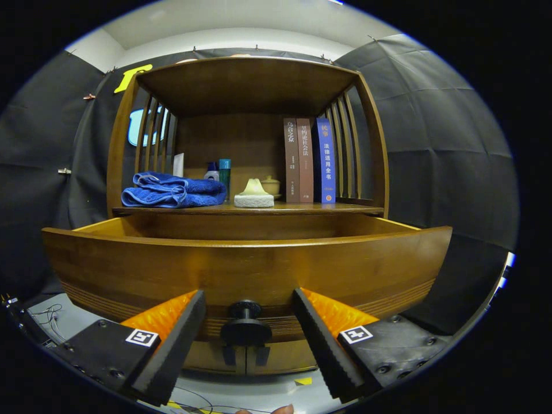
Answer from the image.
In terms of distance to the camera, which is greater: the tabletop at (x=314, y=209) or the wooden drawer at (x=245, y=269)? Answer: tabletop
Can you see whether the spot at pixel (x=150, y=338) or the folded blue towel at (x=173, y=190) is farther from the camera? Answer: folded blue towel at (x=173, y=190)
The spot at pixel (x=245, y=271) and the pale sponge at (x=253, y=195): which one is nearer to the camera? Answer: spot at pixel (x=245, y=271)
